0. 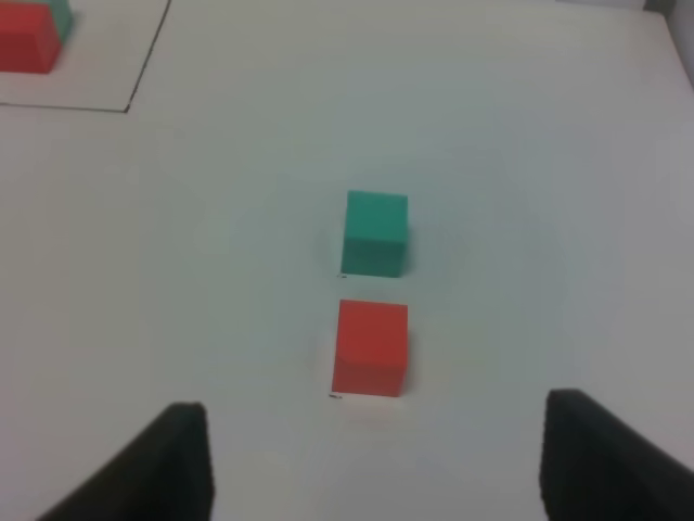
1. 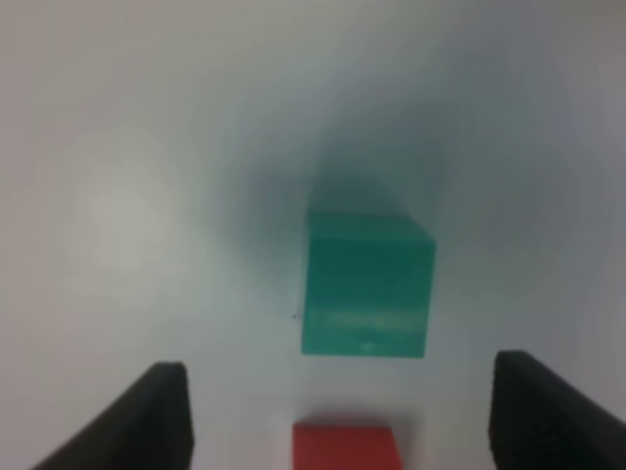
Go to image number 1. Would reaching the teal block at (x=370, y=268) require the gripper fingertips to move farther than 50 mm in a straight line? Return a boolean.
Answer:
true
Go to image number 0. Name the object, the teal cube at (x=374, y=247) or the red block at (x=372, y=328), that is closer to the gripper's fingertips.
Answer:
red block
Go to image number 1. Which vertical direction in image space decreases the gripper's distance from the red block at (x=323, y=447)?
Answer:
down
